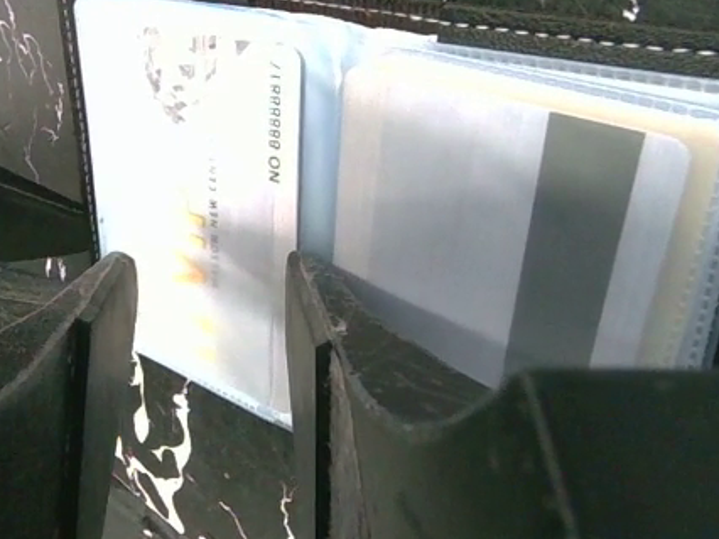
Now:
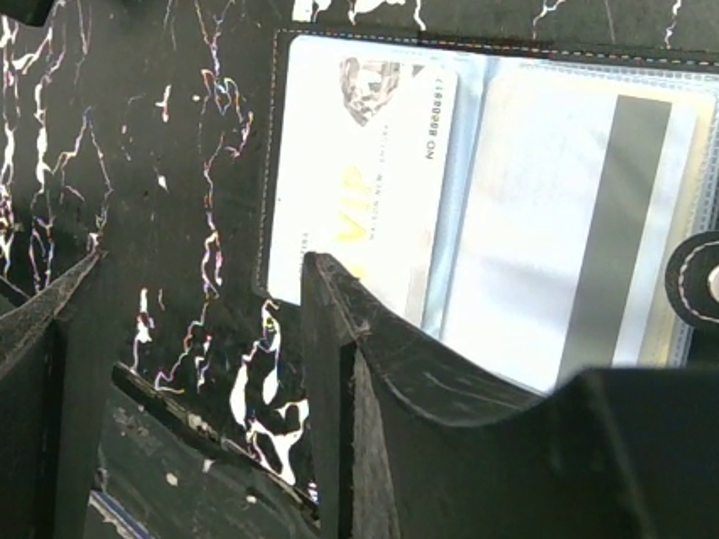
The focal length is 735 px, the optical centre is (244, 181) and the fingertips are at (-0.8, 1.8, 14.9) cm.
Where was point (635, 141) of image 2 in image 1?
[582, 192]
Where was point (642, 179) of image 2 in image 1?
[594, 259]
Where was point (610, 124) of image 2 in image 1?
[538, 160]
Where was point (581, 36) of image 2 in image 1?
out of view
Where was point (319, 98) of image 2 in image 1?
[122, 85]
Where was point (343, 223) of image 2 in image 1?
[179, 261]
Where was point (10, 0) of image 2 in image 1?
out of view
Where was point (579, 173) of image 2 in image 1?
[493, 235]
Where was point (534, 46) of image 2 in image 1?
[414, 11]
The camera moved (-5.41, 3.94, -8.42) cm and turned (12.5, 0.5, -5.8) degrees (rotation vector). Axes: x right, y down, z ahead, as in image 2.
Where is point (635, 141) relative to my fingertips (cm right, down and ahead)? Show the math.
Same point in image 1: (582, 192)
Lens distortion: small
Without the rotation = (582, 192) rotated by (-12.5, -0.5, 5.8) degrees = (574, 390)
Parallax in y = 390 − 141 = 249 px
Pixels from centre = 390 − 181 = 209 px
Depth = (focal length × move down − pixels from centre × move ahead) / parallax = (735 × 3.94 − 209 × (-8.42)) / 249 = (2895.9 − (-1759.78)) / 249 = 4655.68 / 249 = 18.7 cm
Right of the camera = (x − centre x) × depth / focal length = (635 − 244) × 18.7 / 735 = 9.9 cm
Down from the camera = (y − centre y) × depth / focal length = (141 − 181) × 18.7 / 735 = -1.0 cm
Offset = (right, down, depth) − fingertips = (9.9, -1.0, 18.7) − (-0.8, 1.8, 14.9) = (10.7, -2.8, 3.8) cm
Would the fingertips close on that exact spot? no
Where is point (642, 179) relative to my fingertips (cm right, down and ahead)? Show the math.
Same point in image 1: (594, 259)
Lens distortion: small
Without the rotation = (594, 259) rotated by (-12.5, -0.5, 5.8) degrees = (586, 464)
Parallax in y = 464 − 179 = 285 px
Pixels from centre = 464 − 181 = 283 px
Depth = (focal length × move down − pixels from centre × move ahead) / parallax = (735 × 3.94 − 283 × (-8.42)) / 285 = (2895.9 − (-2382.86)) / 285 = 5278.76 / 285 = 18.5 cm
Right of the camera = (x − centre x) × depth / focal length = (642 − 244) × 18.5 / 735 = 10.0 cm
Down from the camera = (y − centre y) × depth / focal length = (179 − 181) × 18.5 / 735 = -0.1 cm
Offset = (right, down, depth) − fingertips = (10.0, -0.1, 18.5) − (-0.8, 1.8, 14.9) = (10.8, -1.9, 3.6) cm
Would the fingertips close on that exact spot? no
